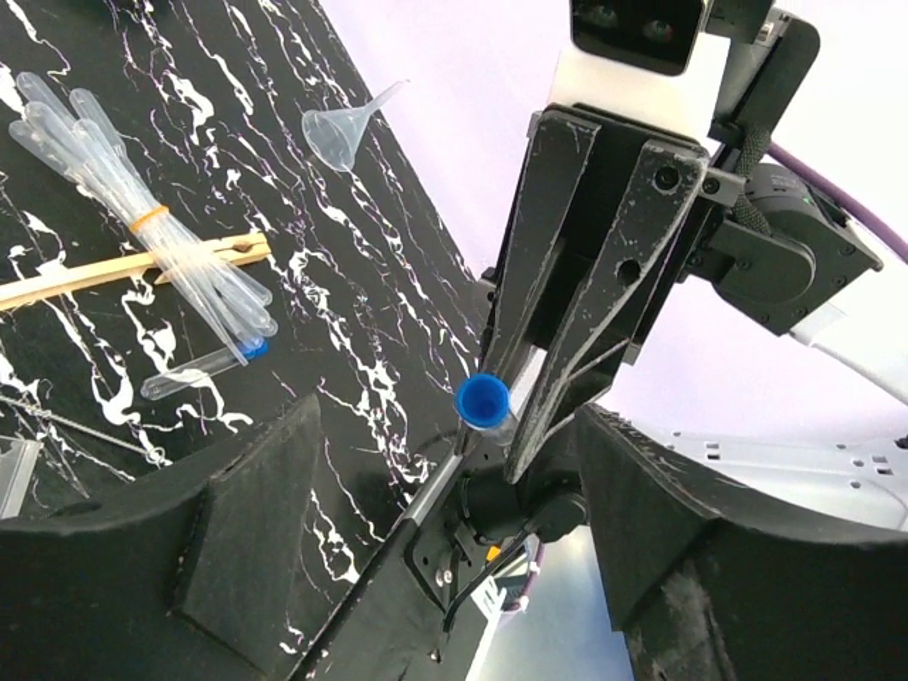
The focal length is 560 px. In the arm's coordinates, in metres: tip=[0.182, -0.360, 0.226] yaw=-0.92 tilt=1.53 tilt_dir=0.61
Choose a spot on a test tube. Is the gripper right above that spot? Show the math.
Test tube: pixel (484, 397)
Spot straight below the gripper: (448, 417)
Error right in the image ≈ -0.003 m
Error up in the image ≈ -0.001 m
Image right, in the arm's axes = (cos(yaw), sin(yaw)) = (cos(-0.92), sin(-0.92)) = (0.606, -0.796)
Image up, in the arm's axes = (-sin(yaw), cos(yaw)) = (0.796, 0.606)
Move = error right × image right + error up × image up = -0.003 × (0.606, -0.796) + (-0.001) × (0.796, 0.606) = (-0.003, 0.002) m
New position = tip + move = (0.182, -0.360) + (-0.003, 0.002) = (0.179, -0.358) m
Distance to move = √((-0.003)² + 0.002²) = 0.004 m
Lined up (within 0.02 m)? 0.004 < 0.02, so yes
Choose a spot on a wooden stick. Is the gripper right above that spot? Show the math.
Wooden stick: pixel (244, 248)
Spot straight below the gripper: (448, 417)
Error right in the image ≈ 0.016 m (measured parallel to the ground, though from here the point appears left of the landing spot)
Error up in the image ≈ 0.211 m
Image right, in the arm's axes = (cos(yaw), sin(yaw)) = (cos(-0.92), sin(-0.92)) = (0.606, -0.796)
Image up, in the arm's axes = (-sin(yaw), cos(yaw)) = (0.796, 0.606)
Move = error right × image right + error up × image up = 0.016 × (0.606, -0.796) + 0.211 × (0.796, 0.606) = (0.178, 0.115) m
New position = tip + move = (0.182, -0.360) + (0.178, 0.115) = (0.360, -0.245) m
Distance to move = √(0.178² + 0.115²) = 0.212 m
Lined up (within 0.02 m)? 0.212 ≥ 0.02, so no
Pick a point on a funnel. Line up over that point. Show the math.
Funnel: pixel (335, 131)
Spot straight below the gripper: (448, 417)
Error right in the image ≈ 0.055 m (measured parallel to the ground, though from here the point appears left of the landing spot)
Error up in the image ≈ 0.396 m
Image right, in the arm's axes = (cos(yaw), sin(yaw)) = (cos(-0.92), sin(-0.92)) = (0.606, -0.796)
Image up, in the arm's axes = (-sin(yaw), cos(yaw)) = (0.796, 0.606)
Move = error right × image right + error up × image up = 0.055 × (0.606, -0.796) + 0.396 × (0.796, 0.606) = (0.349, 0.196) m
New position = tip + move = (0.182, -0.360) + (0.349, 0.196) = (0.531, -0.164) m
Distance to move = √(0.349² + 0.196²) = 0.400 m
Lined up before moving (within 0.02 m)? 0.400 ≥ 0.02, so no
